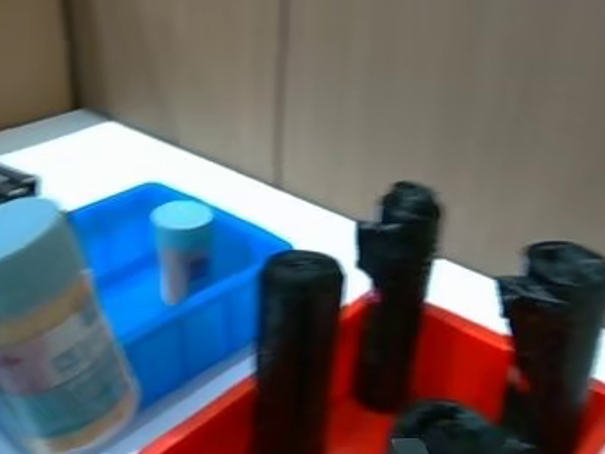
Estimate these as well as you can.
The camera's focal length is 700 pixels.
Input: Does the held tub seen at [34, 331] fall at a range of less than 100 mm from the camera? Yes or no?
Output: no
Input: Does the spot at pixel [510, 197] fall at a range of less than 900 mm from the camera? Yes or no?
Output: yes
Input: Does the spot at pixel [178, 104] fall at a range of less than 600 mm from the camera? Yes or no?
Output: no
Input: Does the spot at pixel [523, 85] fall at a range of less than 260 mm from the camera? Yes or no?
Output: no
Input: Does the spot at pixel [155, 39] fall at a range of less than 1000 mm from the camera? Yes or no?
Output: yes
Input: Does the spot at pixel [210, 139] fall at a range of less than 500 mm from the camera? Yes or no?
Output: no
